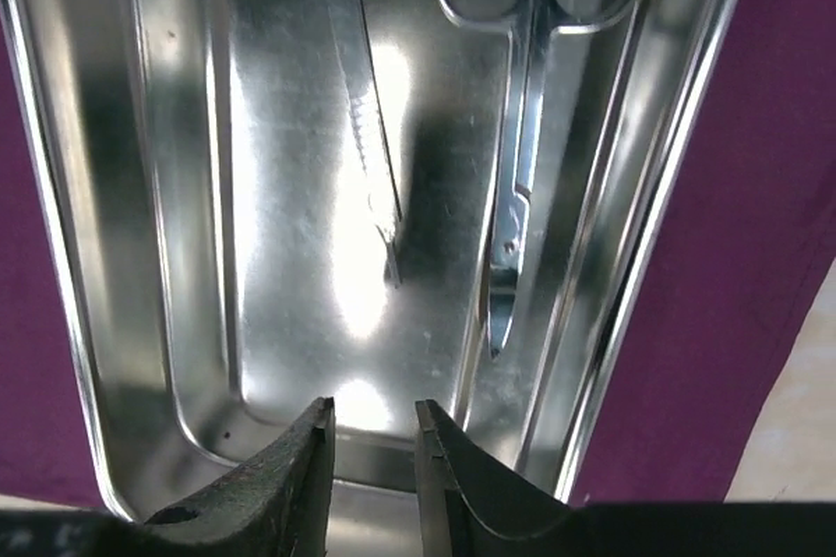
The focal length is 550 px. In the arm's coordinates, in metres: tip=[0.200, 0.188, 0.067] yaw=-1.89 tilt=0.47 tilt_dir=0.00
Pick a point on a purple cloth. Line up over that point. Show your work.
Purple cloth: at (744, 250)
Where the gripper would land: (400, 328)
Gap right in the picture ≈ 0.106 m
Gap up in the picture ≈ 0.036 m
Picture right, in the arm's axes = (cos(yaw), sin(yaw)) = (cos(-1.89), sin(-1.89)) = (-0.314, -0.949)
Picture up, in the arm's axes = (-sin(yaw), cos(yaw)) = (0.949, -0.314)
Move = gap right × picture right + gap up × picture up = 0.106 × (-0.314, -0.949) + 0.036 × (0.949, -0.314) = (0.001, -0.112) m
Goal = tip + move = (0.200, 0.188) + (0.001, -0.112) = (0.201, 0.076) m
Length of the move = √(0.001² + (-0.112)²) = 0.112 m
Lined up already (within 0.02 m)? 0.112 ≥ 0.02, so no
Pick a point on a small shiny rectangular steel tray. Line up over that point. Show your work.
Small shiny rectangular steel tray: at (217, 247)
Where the gripper would land: (400, 328)
Gap right in the picture ≈ -0.066 m
Gap up in the picture ≈ 0.028 m
Picture right, in the arm's axes = (cos(yaw), sin(yaw)) = (cos(-1.89), sin(-1.89)) = (-0.314, -0.949)
Picture up, in the arm's axes = (-sin(yaw), cos(yaw)) = (0.949, -0.314)
Move = gap right × picture right + gap up × picture up = -0.066 × (-0.314, -0.949) + 0.028 × (0.949, -0.314) = (0.047, 0.054) m
Goal = tip + move = (0.200, 0.188) + (0.047, 0.054) = (0.247, 0.242) m
Length of the move = √(0.047² + 0.054²) = 0.072 m
Lined up already (within 0.02 m)? 0.072 ≥ 0.02, so no
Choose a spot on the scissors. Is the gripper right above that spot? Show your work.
Scissors: at (536, 17)
Where the gripper would land: (400, 328)
Gap right in the picture ≈ 0.036 m
Gap up in the picture ≈ 0.098 m
Picture right, in the arm's axes = (cos(yaw), sin(yaw)) = (cos(-1.89), sin(-1.89)) = (-0.314, -0.949)
Picture up, in the arm's axes = (-sin(yaw), cos(yaw)) = (0.949, -0.314)
Move = gap right × picture right + gap up × picture up = 0.036 × (-0.314, -0.949) + 0.098 × (0.949, -0.314) = (0.082, -0.065) m
Goal = tip + move = (0.200, 0.188) + (0.082, -0.065) = (0.282, 0.123) m
Length of the move = √(0.082² + (-0.065)²) = 0.105 m
Lined up (within 0.02 m)? 0.105 ≥ 0.02, so no
